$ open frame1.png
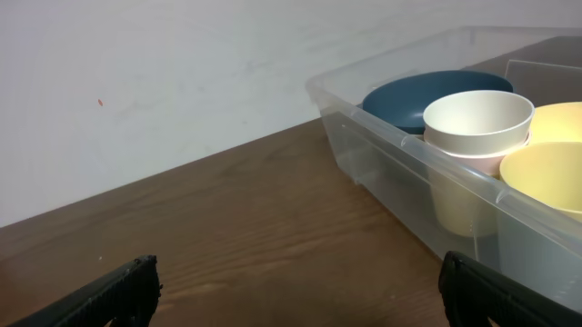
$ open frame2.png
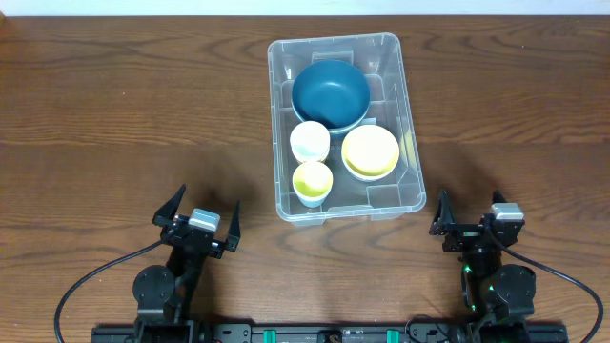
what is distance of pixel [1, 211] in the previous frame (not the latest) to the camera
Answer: The camera is separated from pixel [1, 211] in the previous frame (not the latest) by 57.3 centimeters.
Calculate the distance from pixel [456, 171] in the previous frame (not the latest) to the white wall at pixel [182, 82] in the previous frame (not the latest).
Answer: The vector from pixel [456, 171] in the previous frame (not the latest) to the white wall at pixel [182, 82] in the previous frame (not the latest) has a length of 49.7 centimeters.
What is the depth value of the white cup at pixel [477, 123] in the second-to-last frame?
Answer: The distance between the camera and the white cup at pixel [477, 123] in the second-to-last frame comes out to 25.3 centimeters.
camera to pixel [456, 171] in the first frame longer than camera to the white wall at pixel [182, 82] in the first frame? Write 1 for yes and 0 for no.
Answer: 0
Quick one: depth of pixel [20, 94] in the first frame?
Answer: Looking through the camera, pixel [20, 94] in the first frame is about 49.3 centimeters away.
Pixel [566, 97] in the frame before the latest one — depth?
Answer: Measured from the camera, pixel [566, 97] in the frame before the latest one is 33.1 centimeters away.
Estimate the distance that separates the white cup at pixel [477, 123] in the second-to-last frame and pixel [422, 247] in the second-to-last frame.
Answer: The actual distance between the white cup at pixel [477, 123] in the second-to-last frame and pixel [422, 247] in the second-to-last frame is close to 12.9 centimeters.
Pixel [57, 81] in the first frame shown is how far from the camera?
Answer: Pixel [57, 81] in the first frame shown has a depth from the camera of 49.5 centimeters.
